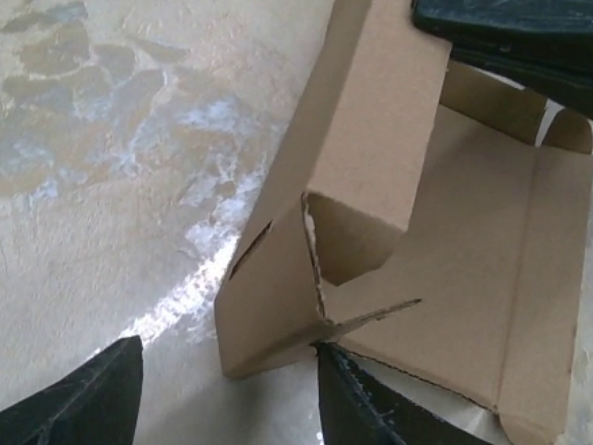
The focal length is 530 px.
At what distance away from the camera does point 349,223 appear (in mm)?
114

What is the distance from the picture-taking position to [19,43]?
0.20 metres

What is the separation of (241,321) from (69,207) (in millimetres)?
75

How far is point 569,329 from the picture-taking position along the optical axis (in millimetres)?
217

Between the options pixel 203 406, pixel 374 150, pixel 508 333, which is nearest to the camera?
pixel 374 150

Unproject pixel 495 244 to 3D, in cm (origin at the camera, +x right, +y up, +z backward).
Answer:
(8.2, -0.9, -22.4)

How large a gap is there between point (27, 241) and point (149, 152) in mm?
54

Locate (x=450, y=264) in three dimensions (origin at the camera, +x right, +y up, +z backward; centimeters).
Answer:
(6.1, -1.7, -21.3)

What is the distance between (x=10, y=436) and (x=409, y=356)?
5.61 inches

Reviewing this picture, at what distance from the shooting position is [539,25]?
130 mm

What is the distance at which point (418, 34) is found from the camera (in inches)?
5.40

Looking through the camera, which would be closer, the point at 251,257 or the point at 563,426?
the point at 251,257

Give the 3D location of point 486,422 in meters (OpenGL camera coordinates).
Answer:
(0.069, -0.073, -0.191)

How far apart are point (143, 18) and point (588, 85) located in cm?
16.4

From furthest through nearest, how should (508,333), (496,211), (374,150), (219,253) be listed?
(496,211), (508,333), (219,253), (374,150)

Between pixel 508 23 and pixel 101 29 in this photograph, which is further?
pixel 101 29

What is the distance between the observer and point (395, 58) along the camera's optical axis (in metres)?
0.13

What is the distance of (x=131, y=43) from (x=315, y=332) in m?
0.15

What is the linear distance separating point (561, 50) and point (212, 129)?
0.12 meters

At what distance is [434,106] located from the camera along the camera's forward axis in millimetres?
128

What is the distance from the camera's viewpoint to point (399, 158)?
118 millimetres

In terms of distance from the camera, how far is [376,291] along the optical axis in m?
0.20
